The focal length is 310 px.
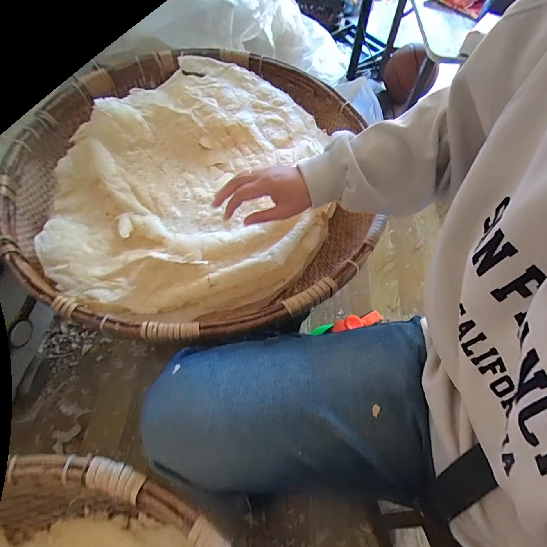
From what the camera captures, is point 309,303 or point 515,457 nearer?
point 515,457

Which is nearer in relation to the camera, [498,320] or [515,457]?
[515,457]

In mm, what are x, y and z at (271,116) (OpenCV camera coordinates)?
(-4, -337, 675)

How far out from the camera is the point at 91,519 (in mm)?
399

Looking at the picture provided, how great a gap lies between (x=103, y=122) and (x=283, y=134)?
355 mm

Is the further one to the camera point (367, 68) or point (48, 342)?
point (367, 68)

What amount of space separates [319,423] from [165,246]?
1.184 feet

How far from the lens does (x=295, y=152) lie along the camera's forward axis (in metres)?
0.638

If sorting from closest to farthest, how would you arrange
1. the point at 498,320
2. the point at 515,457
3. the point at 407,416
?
the point at 515,457 < the point at 498,320 < the point at 407,416

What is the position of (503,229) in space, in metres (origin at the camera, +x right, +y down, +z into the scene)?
(0.166, -0.032, 0.227)

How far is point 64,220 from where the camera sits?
56.5 cm

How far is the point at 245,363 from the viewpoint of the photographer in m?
0.362

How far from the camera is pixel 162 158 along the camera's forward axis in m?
0.635

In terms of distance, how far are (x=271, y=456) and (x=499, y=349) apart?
0.775ft

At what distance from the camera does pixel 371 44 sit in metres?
1.346

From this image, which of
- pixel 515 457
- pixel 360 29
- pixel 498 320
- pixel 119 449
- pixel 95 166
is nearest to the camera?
pixel 515 457

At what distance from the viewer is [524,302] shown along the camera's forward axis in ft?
0.738

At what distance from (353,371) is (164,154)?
1.786 ft

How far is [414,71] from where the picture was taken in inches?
62.53

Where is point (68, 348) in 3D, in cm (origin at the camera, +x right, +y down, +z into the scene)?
(-53.8, 19.8, 82.8)

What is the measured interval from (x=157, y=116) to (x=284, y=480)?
0.674 m

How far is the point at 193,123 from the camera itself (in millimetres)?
646

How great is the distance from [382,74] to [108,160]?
1.362 metres
